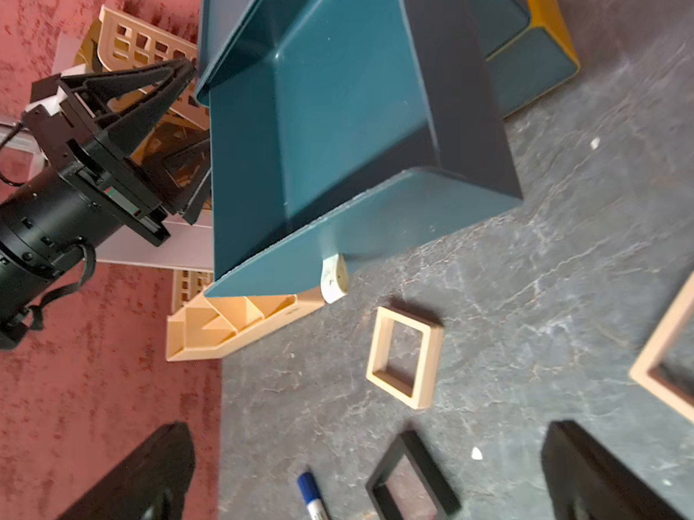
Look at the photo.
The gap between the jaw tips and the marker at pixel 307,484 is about 42.6 centimetres.
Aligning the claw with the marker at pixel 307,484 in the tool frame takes 6.3 centimetres to the left and 36.3 centimetres down.
